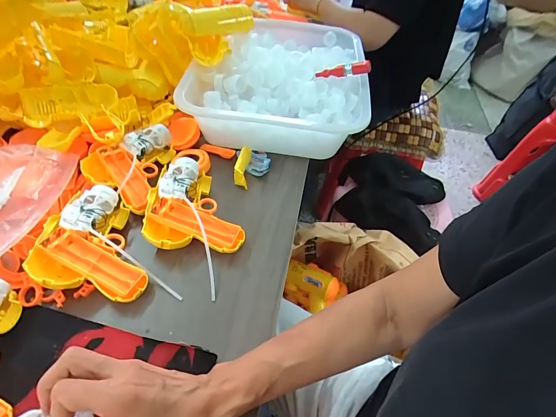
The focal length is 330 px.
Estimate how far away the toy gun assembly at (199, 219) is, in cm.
43.0
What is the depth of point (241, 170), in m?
0.51
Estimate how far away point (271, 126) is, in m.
0.57
